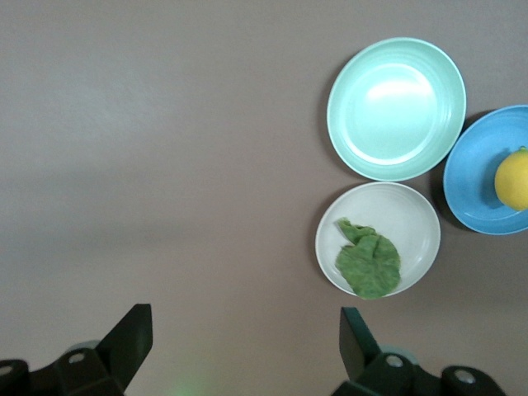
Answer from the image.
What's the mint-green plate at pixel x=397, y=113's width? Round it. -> 20 centimetres.
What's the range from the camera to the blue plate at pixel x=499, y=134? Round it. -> 48 centimetres.
